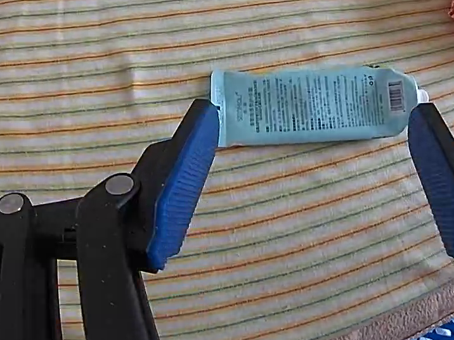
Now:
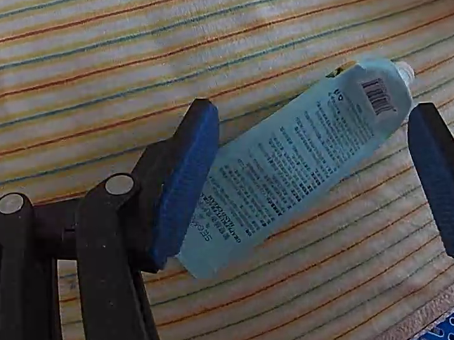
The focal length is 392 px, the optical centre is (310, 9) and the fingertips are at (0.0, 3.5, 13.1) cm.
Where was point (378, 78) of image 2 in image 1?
[399, 80]
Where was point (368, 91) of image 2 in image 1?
[391, 89]
